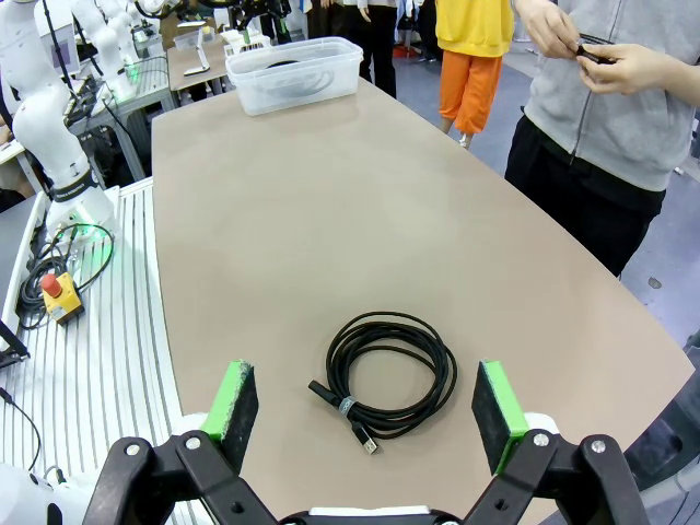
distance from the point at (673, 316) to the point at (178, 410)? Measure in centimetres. 199.4
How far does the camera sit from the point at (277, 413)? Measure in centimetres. 39.9
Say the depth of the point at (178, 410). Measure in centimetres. 55.2
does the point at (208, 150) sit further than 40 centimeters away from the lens yes
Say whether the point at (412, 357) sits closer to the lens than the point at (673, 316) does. yes
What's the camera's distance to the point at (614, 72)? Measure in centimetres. 40.3
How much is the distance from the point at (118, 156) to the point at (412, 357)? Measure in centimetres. 255.7
